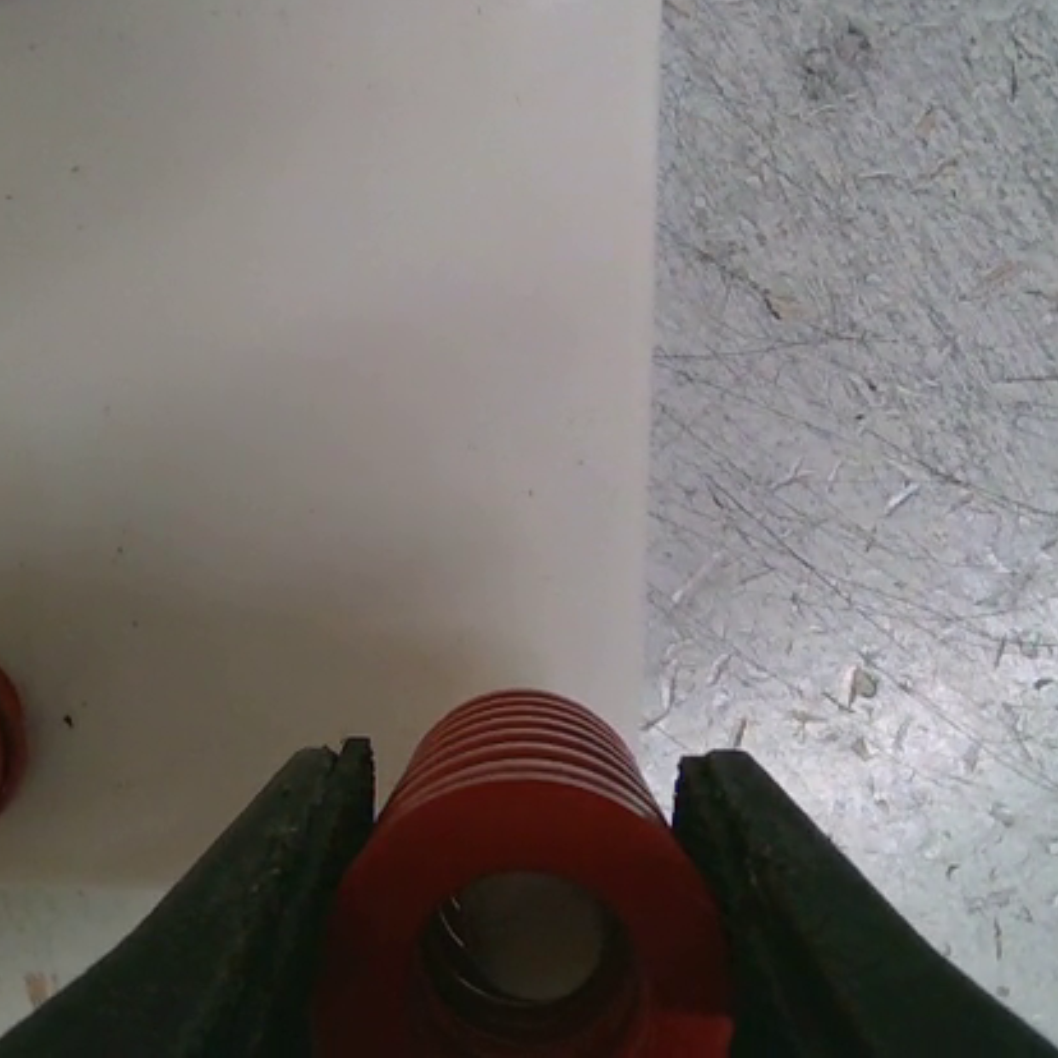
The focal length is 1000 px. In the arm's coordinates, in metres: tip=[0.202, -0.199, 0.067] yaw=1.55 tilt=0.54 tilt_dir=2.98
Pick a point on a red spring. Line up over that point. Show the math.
Red spring: pixel (525, 911)
Spot straight below the gripper: (534, 807)
Error right in the image ≈ -0.002 m
Error up in the image ≈ -0.007 m
Image right, in the arm's axes = (cos(yaw), sin(yaw)) = (cos(1.55), sin(1.55)) = (0.021, 1.000)
Image up, in the arm's axes = (-sin(yaw), cos(yaw)) = (-1.000, 0.021)
Move = error right · image right + error up · image up = -0.002 · (0.021, 1.000) + (-0.007) · (-1.000, 0.021) = (0.007, -0.002) m
Target = tip + move = (0.202, -0.199) + (0.007, -0.002) = (0.209, -0.201) m
Length of the move = √(0.007² + (-0.002)²) = 0.007 m
Lined up to begin with (within 0.02 m)? 0.007 < 0.02, so yes
